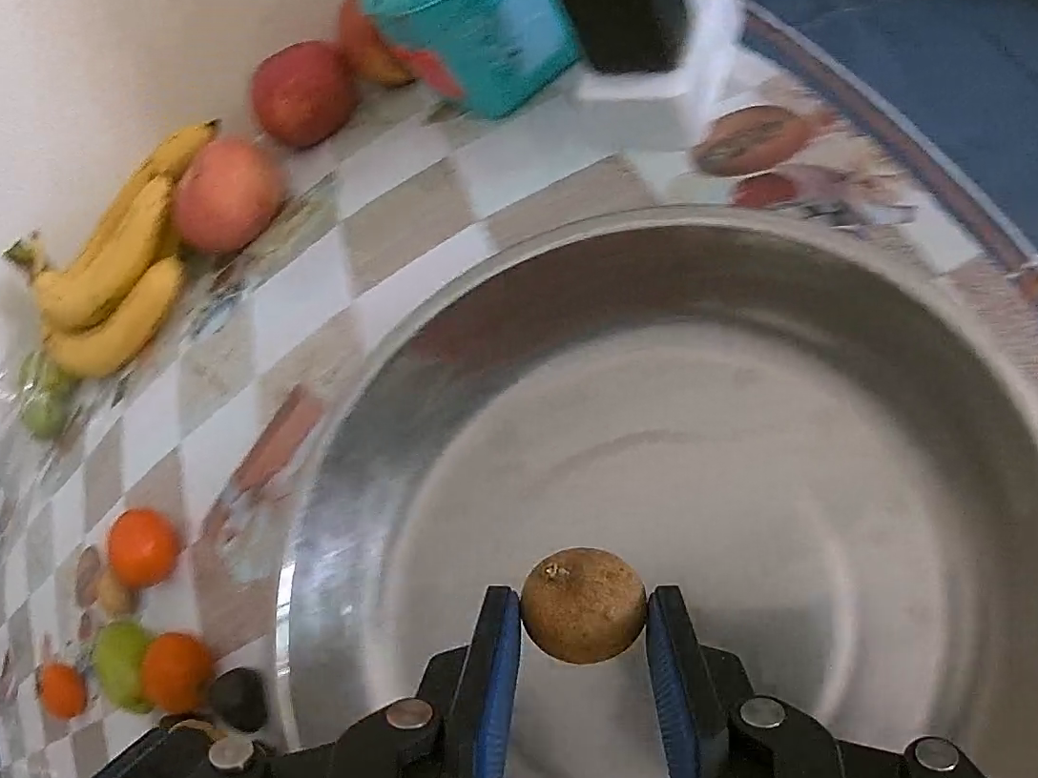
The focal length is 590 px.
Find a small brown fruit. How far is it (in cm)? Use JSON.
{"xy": [582, 605], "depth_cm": 11.1}
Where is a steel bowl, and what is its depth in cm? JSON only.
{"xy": [1009, 410], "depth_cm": 11.3}
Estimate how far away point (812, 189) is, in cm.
18.5
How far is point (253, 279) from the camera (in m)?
0.28
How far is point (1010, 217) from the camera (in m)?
0.15
